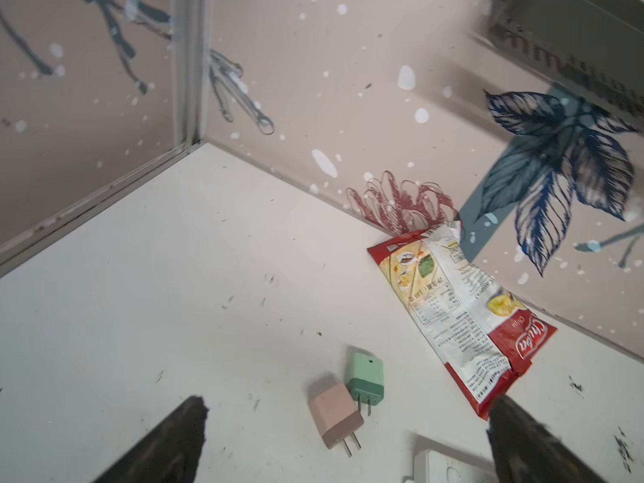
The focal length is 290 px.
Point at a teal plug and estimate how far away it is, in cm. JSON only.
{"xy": [365, 372], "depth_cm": 34.3}
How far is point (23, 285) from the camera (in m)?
0.295
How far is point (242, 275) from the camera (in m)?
0.399
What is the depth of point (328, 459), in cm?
29.5
